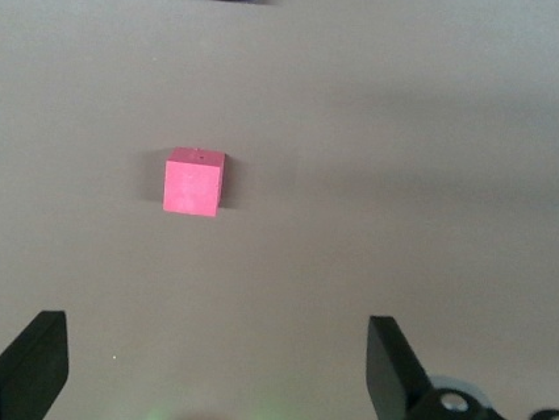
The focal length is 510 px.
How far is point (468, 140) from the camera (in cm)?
60.3
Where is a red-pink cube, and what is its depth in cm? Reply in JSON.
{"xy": [192, 182], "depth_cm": 56.4}
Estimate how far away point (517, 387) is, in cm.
68.4
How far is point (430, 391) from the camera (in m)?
0.113
